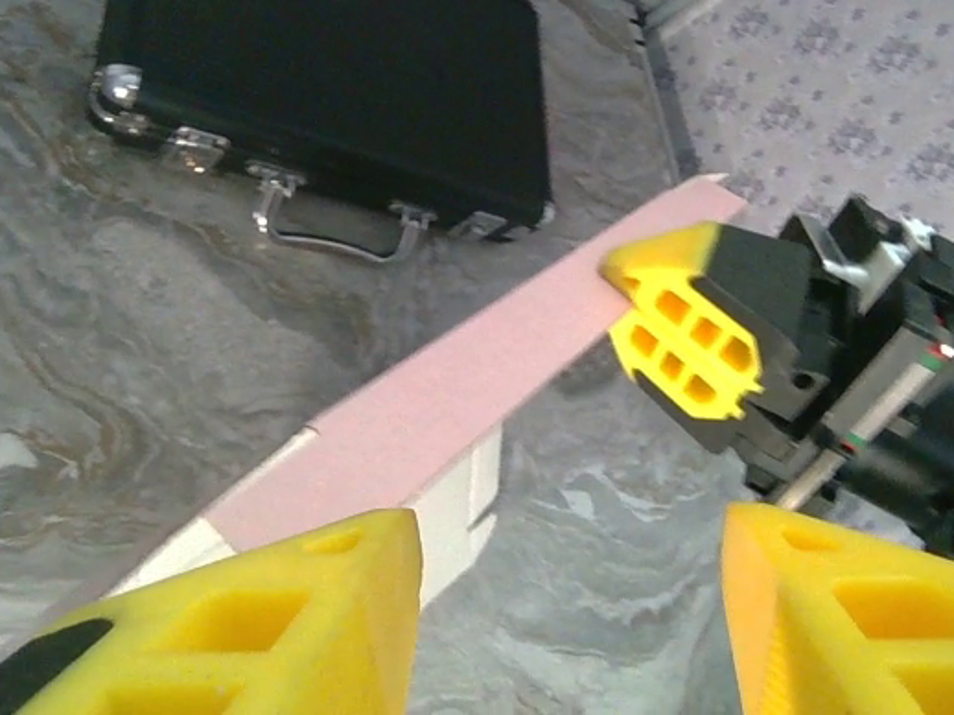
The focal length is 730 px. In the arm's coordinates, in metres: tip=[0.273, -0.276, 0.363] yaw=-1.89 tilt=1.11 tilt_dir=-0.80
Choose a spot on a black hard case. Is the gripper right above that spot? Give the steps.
Black hard case: at (328, 34)
Where the gripper would land: (47, 610)
Error right in the image ≈ 0.048 m
Error up in the image ≈ 0.327 m
Image right, in the arm's axes = (cos(yaw), sin(yaw)) = (cos(-1.89), sin(-1.89)) = (-0.314, -0.949)
Image up, in the arm's axes = (-sin(yaw), cos(yaw)) = (0.949, -0.314)
Move = error right * image right + error up * image up = 0.048 * (-0.314, -0.949) + 0.327 * (0.949, -0.314) = (0.295, -0.148) m
Target = tip + move = (0.273, -0.276) + (0.295, -0.148) = (0.568, -0.424) m
Distance to move = sqrt(0.295^2 + (-0.148)^2) = 0.330 m
Lined up (within 0.02 m)? 0.330 >= 0.02, so no
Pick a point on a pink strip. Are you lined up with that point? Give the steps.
Pink strip: at (494, 384)
Where the gripper would land: (47, 610)
Error right in the image ≈ 0.043 m
Error up in the image ≈ 0.050 m
Image right, in the arm's axes = (cos(yaw), sin(yaw)) = (cos(-1.89), sin(-1.89)) = (-0.314, -0.949)
Image up, in the arm's axes = (-sin(yaw), cos(yaw)) = (0.949, -0.314)
Move = error right * image right + error up * image up = 0.043 * (-0.314, -0.949) + 0.050 * (0.949, -0.314) = (0.034, -0.057) m
Target = tip + move = (0.273, -0.276) + (0.034, -0.057) = (0.307, -0.333) m
Distance to move = sqrt(0.034^2 + (-0.057)^2) = 0.066 m
Lined up (within 0.02 m)? 0.066 >= 0.02, so no
